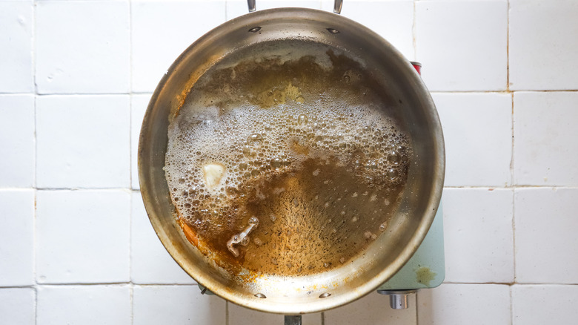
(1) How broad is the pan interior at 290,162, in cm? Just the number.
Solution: 31.0
